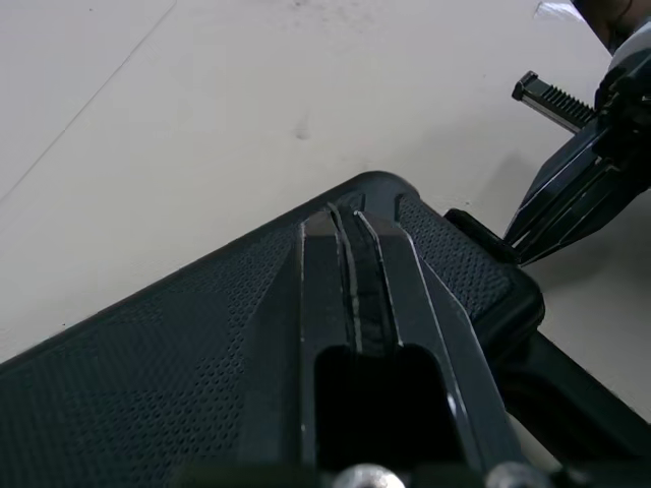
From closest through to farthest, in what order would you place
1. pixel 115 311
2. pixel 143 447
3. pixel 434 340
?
pixel 434 340 < pixel 143 447 < pixel 115 311

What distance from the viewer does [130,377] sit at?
10.5 cm

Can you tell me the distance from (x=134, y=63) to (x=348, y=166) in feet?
0.80

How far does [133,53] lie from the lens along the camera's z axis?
367mm

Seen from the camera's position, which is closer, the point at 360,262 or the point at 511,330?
the point at 360,262

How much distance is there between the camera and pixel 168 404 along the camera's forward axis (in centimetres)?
9.8

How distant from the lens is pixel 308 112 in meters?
0.29

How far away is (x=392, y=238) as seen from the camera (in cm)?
7.3

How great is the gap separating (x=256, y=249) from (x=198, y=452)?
2.55 inches

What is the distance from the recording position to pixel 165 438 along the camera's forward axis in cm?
9.2

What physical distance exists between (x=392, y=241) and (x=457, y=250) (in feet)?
0.18

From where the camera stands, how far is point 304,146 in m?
0.26

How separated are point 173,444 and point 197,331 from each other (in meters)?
0.03

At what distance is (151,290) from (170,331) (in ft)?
0.07

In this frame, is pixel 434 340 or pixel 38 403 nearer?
pixel 434 340

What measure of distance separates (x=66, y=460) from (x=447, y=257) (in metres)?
0.11

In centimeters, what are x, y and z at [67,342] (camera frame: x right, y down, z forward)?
(-7.8, 3.0, 11.9)

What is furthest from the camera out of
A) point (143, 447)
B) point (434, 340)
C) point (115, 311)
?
point (115, 311)

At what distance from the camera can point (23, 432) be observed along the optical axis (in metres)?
0.10

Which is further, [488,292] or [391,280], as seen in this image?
[488,292]

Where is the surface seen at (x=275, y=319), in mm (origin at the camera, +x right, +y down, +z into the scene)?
(-8, 12, 62)

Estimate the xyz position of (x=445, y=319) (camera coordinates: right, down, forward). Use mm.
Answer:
(18, 12, 61)

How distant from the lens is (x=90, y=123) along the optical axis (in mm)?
289
